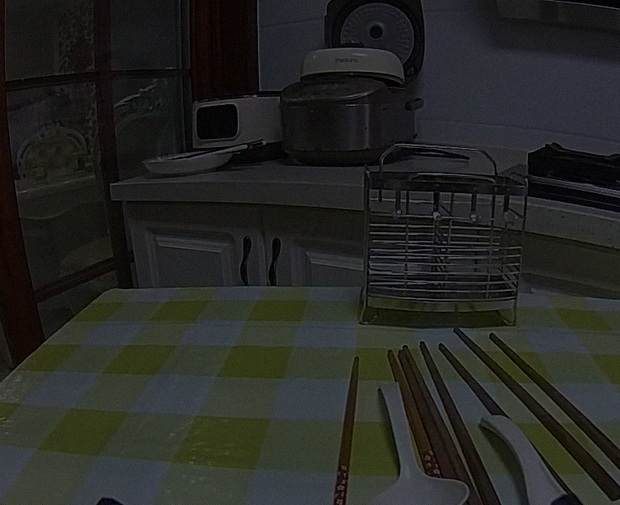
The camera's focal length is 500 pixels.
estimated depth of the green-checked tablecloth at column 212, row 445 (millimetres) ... 306
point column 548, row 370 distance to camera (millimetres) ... 383
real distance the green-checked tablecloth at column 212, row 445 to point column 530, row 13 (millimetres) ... 1101
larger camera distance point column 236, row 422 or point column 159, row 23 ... point column 159, row 23
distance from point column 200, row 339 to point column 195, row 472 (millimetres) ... 196
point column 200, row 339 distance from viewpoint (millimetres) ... 465
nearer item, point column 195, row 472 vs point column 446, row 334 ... point column 195, row 472
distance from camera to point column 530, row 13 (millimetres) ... 964
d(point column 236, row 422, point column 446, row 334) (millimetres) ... 228
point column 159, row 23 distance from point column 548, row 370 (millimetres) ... 1333
